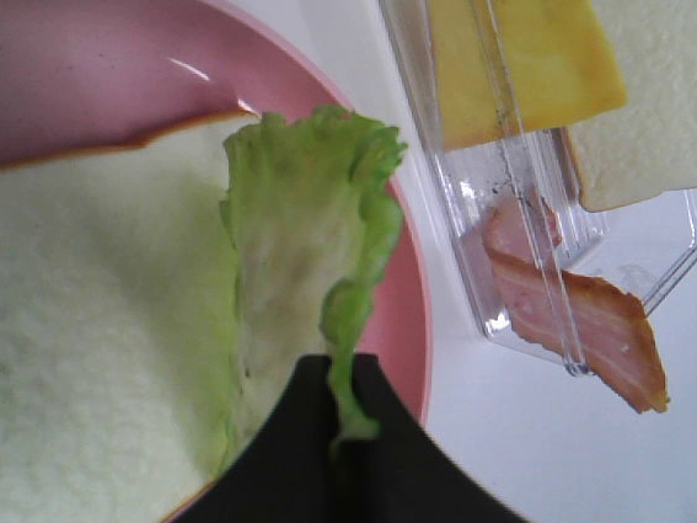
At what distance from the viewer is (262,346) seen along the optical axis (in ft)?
0.47

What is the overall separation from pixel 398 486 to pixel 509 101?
166 mm

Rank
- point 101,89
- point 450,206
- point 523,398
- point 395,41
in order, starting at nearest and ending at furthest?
point 101,89 → point 395,41 → point 450,206 → point 523,398

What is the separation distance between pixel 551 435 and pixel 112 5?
0.933ft

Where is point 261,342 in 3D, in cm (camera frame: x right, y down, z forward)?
(-2.0, 1.9, 14.2)

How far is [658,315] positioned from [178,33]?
1.151 ft

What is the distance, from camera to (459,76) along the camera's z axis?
22.6 centimetres

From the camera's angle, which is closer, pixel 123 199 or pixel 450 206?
pixel 123 199

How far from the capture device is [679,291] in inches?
16.27

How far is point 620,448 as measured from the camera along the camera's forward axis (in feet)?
1.21

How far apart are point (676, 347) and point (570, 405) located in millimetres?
125

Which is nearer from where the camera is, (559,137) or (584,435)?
(559,137)

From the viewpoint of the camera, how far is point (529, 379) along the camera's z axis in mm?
310

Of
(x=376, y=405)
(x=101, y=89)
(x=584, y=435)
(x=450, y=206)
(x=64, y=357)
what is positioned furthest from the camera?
(x=584, y=435)

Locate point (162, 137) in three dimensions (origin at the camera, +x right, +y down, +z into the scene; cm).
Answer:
(-4.9, -3.3, 16.0)

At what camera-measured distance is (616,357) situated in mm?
223

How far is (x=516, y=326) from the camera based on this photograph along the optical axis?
0.27 metres

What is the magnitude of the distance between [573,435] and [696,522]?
0.18 metres

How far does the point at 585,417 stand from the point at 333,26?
25.1 cm

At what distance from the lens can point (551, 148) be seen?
1.006 ft

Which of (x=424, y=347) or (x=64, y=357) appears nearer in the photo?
(x=64, y=357)

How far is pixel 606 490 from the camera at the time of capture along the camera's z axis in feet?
1.18

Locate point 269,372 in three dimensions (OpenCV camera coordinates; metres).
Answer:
(-0.018, 0.026, 0.141)
